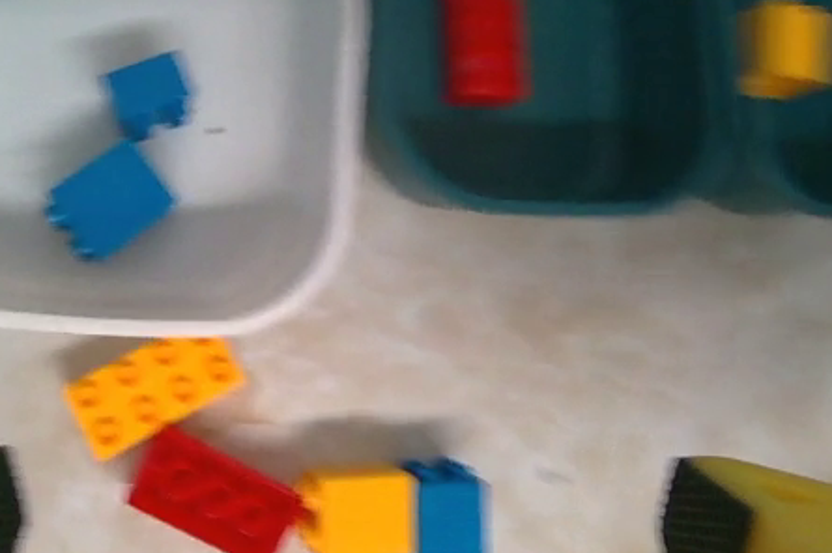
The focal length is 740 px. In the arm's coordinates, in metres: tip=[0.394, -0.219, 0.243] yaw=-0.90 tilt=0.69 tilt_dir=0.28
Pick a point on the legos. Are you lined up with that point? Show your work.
Legos: pixel (210, 492)
Spot straight below the gripper: (181, 395)
Error right in the picture ~ 0.013 m
Error up in the picture ~ -0.038 m
Picture right, in the arm's axes = (cos(yaw), sin(yaw)) = (cos(-0.90), sin(-0.90)) = (0.622, -0.783)
Picture up, in the arm's axes = (-sin(yaw), cos(yaw)) = (0.783, 0.622)
Move = error right * picture right + error up * picture up = 0.013 * (0.622, -0.783) + (-0.038) * (0.783, 0.622) = (-0.022, -0.034) m
Goal = tip + move = (0.394, -0.219) + (-0.022, -0.034) = (0.372, -0.253) m
Distance to move = sqrt((-0.022)**2 + (-0.034)**2) = 0.040 m
Lined up (within 0.02 m)? 0.040 >= 0.02, so no
